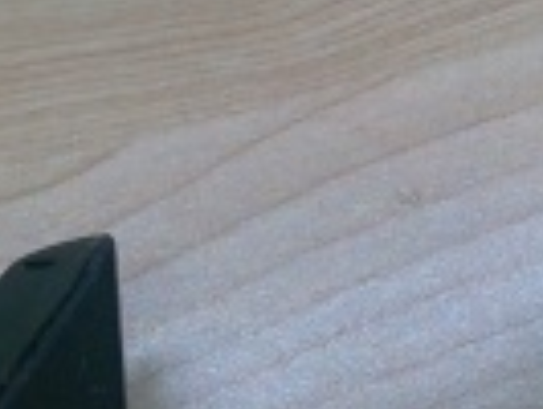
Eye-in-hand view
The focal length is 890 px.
depth of the surface at (459,22) - 141 mm
Distance (the surface at (459,22), the surface at (210,239)) - 55 mm
depth of the surface at (6,210) - 124 mm
the surface at (344,165) depth - 127 mm
d(the surface at (528,75), the surface at (6,210)) - 79 mm
sensor-to-surface at (528,75) distance - 135 mm
viewer distance to the surface at (210,239) - 121 mm
